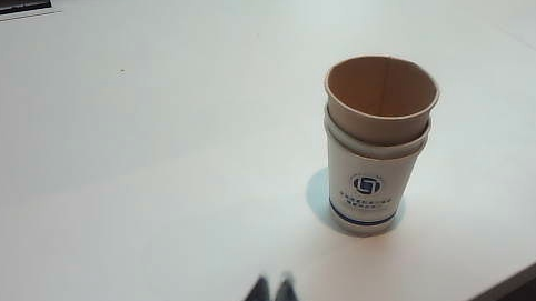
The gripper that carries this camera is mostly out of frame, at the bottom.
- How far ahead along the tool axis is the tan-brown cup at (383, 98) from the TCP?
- 26 centimetres from the fingertips.
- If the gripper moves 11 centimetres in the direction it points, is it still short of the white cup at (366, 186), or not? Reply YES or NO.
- YES
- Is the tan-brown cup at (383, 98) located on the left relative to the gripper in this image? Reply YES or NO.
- NO
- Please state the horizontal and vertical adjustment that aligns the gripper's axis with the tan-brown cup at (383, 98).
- Move 5 centimetres to the right and 10 centimetres down.
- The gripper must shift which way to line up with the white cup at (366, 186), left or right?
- Going by the photo, right.
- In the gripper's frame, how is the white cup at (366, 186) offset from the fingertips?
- The hand-frame displacement from the fingertips to the white cup at (366, 186) is 4 centimetres to the right, 14 centimetres down and 21 centimetres forward.
